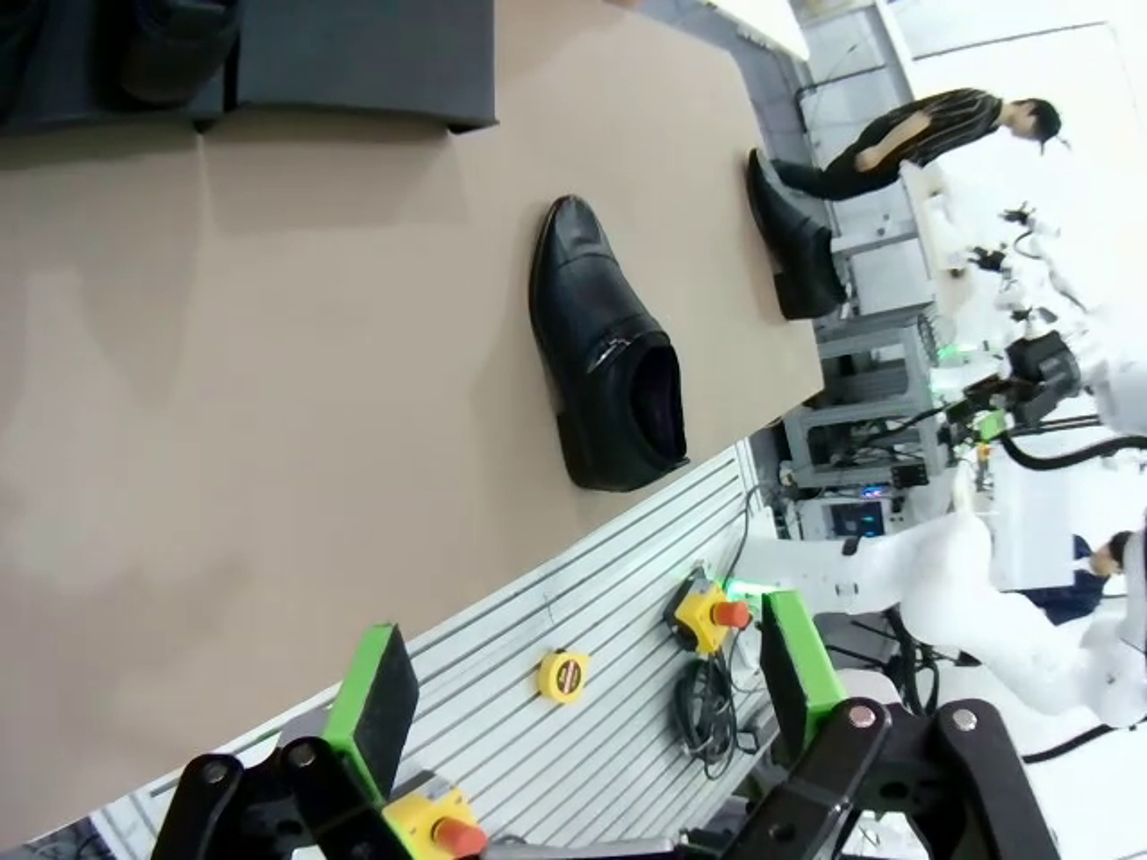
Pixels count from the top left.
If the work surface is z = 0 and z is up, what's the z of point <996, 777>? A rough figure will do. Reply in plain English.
Point <996, 777> is 15in above the work surface.
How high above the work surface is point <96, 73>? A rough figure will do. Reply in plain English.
Point <96, 73> is 3in above the work surface.
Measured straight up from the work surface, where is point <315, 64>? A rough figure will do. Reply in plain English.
Measured up from the work surface, point <315, 64> is at 3in.
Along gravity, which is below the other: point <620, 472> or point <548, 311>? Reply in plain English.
The one that's lower is point <548, 311>.
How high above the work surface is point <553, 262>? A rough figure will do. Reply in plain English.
Measured up from the work surface, point <553, 262> is at 1in.
